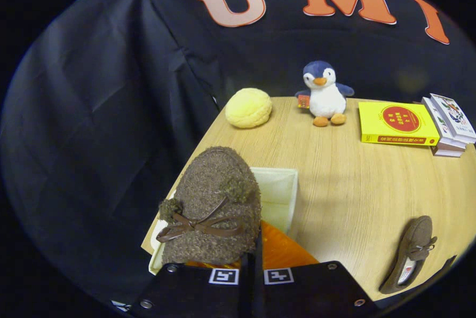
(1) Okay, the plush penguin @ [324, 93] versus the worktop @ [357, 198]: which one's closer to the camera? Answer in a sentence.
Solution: Of the two, the plush penguin @ [324, 93] and the worktop @ [357, 198], the one nearest the camera is the worktop.
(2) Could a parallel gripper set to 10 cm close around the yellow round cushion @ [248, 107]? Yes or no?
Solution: no
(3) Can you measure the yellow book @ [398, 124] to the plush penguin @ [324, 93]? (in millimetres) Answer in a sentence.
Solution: The actual distance between the yellow book @ [398, 124] and the plush penguin @ [324, 93] is close to 254 mm.
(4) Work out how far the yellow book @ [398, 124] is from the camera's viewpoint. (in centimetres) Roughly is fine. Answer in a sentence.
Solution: The yellow book @ [398, 124] has a depth from the camera of 37 cm.
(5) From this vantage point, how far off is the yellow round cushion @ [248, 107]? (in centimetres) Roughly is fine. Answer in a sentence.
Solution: The estimated depth of the yellow round cushion @ [248, 107] from the camera is 54 cm.
